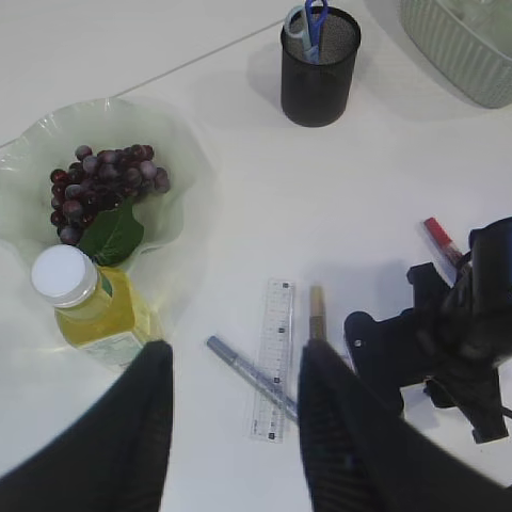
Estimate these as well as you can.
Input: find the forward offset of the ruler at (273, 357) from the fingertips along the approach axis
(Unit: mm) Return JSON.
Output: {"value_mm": 338}
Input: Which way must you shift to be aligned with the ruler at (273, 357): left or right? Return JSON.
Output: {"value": "right"}
